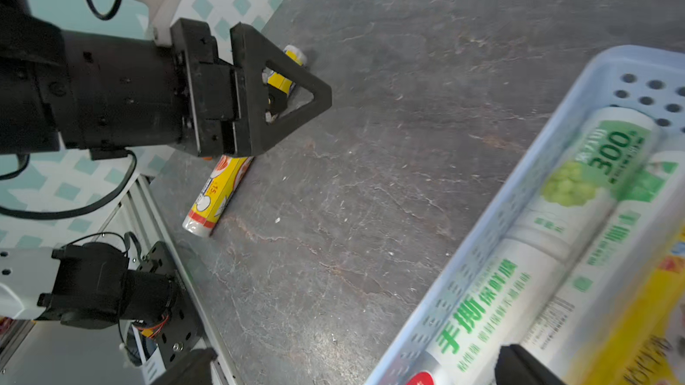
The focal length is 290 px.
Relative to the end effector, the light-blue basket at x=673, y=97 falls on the right.
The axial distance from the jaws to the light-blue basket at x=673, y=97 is fourteen centimetres.
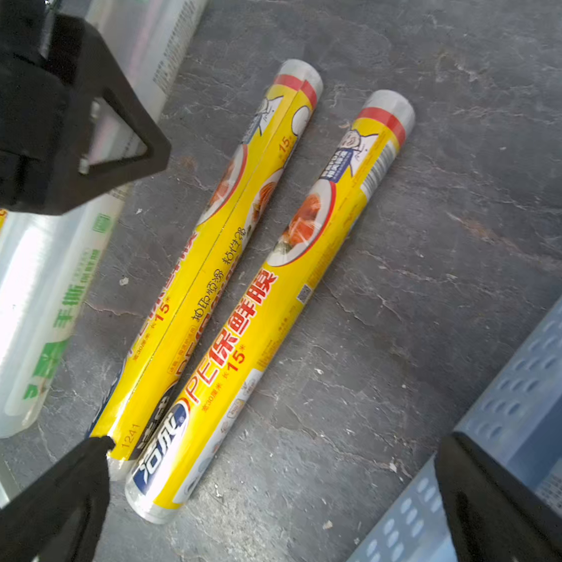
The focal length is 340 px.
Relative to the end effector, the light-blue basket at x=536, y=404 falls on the right.
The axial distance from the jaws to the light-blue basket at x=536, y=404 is four centimetres.
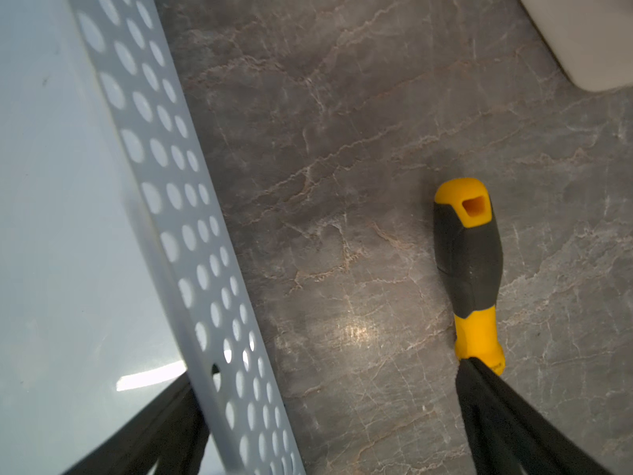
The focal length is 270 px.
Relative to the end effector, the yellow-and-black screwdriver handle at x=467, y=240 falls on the right.
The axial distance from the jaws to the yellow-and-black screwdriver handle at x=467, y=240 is five centimetres.
